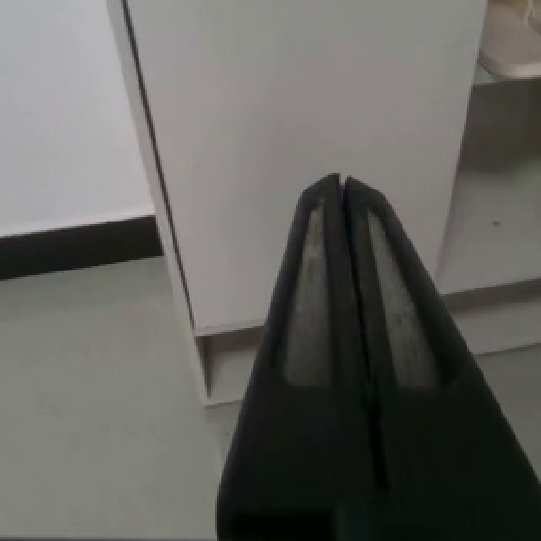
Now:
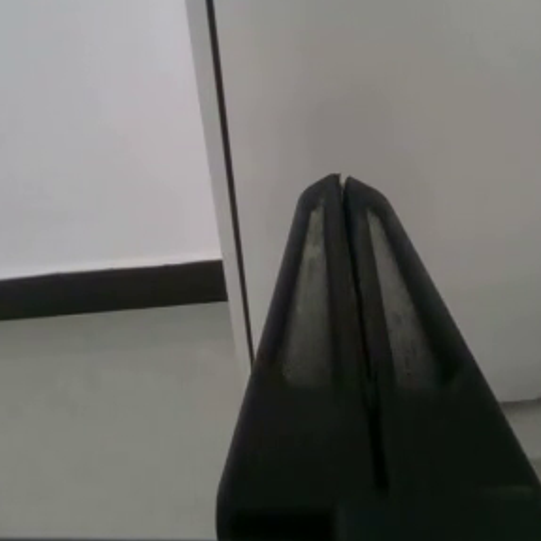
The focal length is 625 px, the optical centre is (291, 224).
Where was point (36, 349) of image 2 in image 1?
out of view
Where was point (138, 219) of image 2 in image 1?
[78, 178]
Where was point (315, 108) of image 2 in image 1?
[203, 24]
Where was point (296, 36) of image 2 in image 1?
out of view
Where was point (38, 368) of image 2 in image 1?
out of view
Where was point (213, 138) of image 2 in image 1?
[123, 52]
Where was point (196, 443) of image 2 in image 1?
[144, 374]
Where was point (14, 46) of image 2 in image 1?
out of view
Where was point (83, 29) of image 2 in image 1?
out of view
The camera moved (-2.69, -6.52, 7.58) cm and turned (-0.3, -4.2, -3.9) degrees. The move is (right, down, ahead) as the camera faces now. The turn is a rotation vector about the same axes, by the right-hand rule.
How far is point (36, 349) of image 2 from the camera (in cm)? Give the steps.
In image 1: out of view, so can't triangulate
Depth by eye ≈ 68.7 cm
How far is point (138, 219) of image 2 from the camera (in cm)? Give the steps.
In image 1: (78, 178)
Lens distortion: small
Corrected for the turn = (78, 178) rotated by (0.3, 4.2, 3.9) degrees = (131, 163)
Shift in y = 163 − 219 = -56 px
Pixels from centre = 163 − 224 = -61 px
Depth = (focal length × move down − pixels from centre × move ahead) / shift = (625 × (-6.52) − (-61) × 7.58) / (-56) = (-4075 − (-462.38)) / (-56) = -3612.62 / (-56) = 64.5 cm
